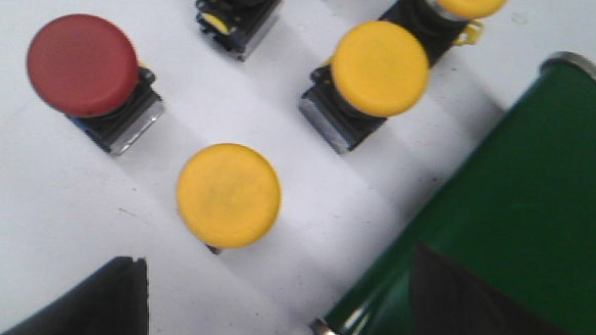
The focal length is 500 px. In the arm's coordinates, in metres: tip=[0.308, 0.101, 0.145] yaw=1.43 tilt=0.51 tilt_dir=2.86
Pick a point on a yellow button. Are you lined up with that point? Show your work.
Yellow button: at (229, 194)
Where the gripper would land: (249, 279)
Gap right in the image ≈ -0.013 m
Gap up in the image ≈ 0.035 m
Image right, in the arm's axes = (cos(yaw), sin(yaw)) = (cos(1.43), sin(1.43)) = (0.140, 0.990)
Image up, in the arm's axes = (-sin(yaw), cos(yaw)) = (-0.990, 0.140)
Move = gap right · image right + gap up · image up = -0.013 · (0.140, 0.990) + 0.035 · (-0.990, 0.140) = (-0.036, -0.008) m
Target = tip + move = (0.308, 0.101) + (-0.036, -0.008) = (0.272, 0.093) m
Distance to move = √((-0.036)² + (-0.008)²) = 0.037 m
Lined up (within 0.02 m)? 0.037 ≥ 0.02, so no
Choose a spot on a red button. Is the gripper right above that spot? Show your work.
Red button: at (83, 67)
Where the gripper would land: (249, 279)
Gap right in the image ≈ -0.067 m
Gap up in the image ≈ 0.078 m
Image right, in the arm's axes = (cos(yaw), sin(yaw)) = (cos(1.43), sin(1.43)) = (0.140, 0.990)
Image up, in the arm's axes = (-sin(yaw), cos(yaw)) = (-0.990, 0.140)
Move = gap right · image right + gap up · image up = -0.067 · (0.140, 0.990) + 0.078 · (-0.990, 0.140) = (-0.087, -0.055) m
Target = tip + move = (0.308, 0.101) + (-0.087, -0.055) = (0.221, 0.046) m
Distance to move = √((-0.087)² + (-0.055)²) = 0.103 m
Lined up (within 0.02 m)? 0.103 ≥ 0.02, so no
